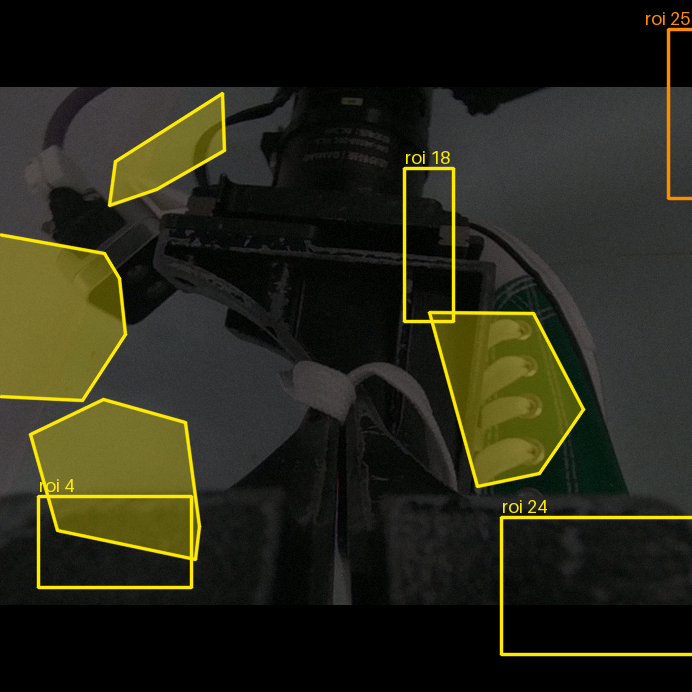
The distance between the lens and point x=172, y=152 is 475 millimetres.
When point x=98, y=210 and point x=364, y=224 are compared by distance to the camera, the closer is point x=364, y=224.
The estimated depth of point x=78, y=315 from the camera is 472 millimetres.
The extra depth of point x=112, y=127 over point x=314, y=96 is 282 millimetres.
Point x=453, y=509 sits 34 millimetres from the camera.
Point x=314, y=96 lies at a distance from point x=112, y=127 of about 363 millimetres.
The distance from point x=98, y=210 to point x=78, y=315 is 323 millimetres.
